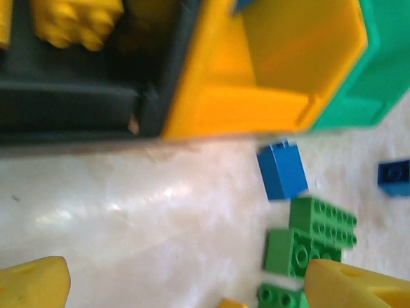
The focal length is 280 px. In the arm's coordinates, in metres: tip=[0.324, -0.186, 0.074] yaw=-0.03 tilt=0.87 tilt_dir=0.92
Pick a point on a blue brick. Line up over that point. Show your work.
Blue brick: pixel (281, 170)
Going straight down, the gripper lands at: (120, 257)
Gap right in the image ~ 0.113 m
Gap up in the image ~ 0.058 m
Image right, in the arm's axes = (cos(yaw), sin(yaw)) = (cos(-0.03), sin(-0.03)) = (1.000, -0.030)
Image up, in the arm's axes = (-sin(yaw), cos(yaw)) = (0.030, 1.000)
Move = gap right * image right + gap up * image up = 0.113 * (1.000, -0.030) + 0.058 * (0.030, 1.000) = (0.115, 0.055) m
New position = tip + move = (0.324, -0.186) + (0.115, 0.055) = (0.439, -0.131) m
Distance to move = sqrt(0.115**2 + 0.055**2) = 0.127 m
Lined up before the move (within 0.02 m)? 0.127 >= 0.02, so no
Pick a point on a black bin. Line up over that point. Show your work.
Black bin: pixel (49, 95)
Going straight down, the gripper lands at: (120, 257)
Gap right in the image ~ -0.046 m
Gap up in the image ~ 0.059 m
Image right, in the arm's axes = (cos(yaw), sin(yaw)) = (cos(-0.03), sin(-0.03)) = (1.000, -0.030)
Image up, in the arm's axes = (-sin(yaw), cos(yaw)) = (0.030, 1.000)
Move = gap right * image right + gap up * image up = -0.046 * (1.000, -0.030) + 0.059 * (0.030, 1.000) = (-0.044, 0.060) m
New position = tip + move = (0.324, -0.186) + (-0.044, 0.060) = (0.280, -0.126) m
Distance to move = sqrt((-0.044)**2 + 0.060**2) = 0.074 m
Lined up before the move (within 0.02 m)? 0.074 >= 0.02, so no
